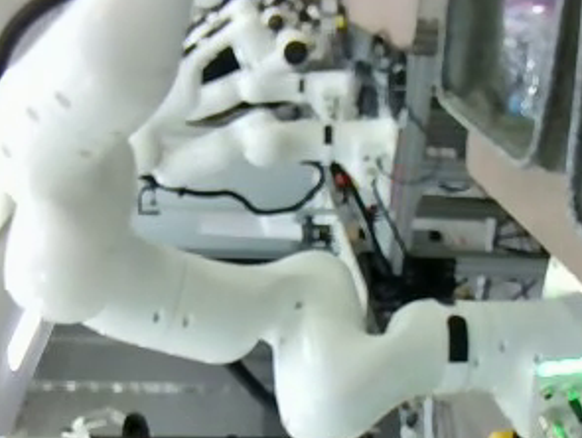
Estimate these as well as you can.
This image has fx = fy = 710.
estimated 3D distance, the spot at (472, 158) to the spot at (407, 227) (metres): 0.98
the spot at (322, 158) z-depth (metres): 1.96
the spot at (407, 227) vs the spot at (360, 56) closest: spot at (407, 227)
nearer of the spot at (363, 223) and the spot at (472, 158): spot at (472, 158)
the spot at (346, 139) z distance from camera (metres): 1.93
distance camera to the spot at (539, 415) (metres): 0.82
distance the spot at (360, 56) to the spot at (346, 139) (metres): 0.44
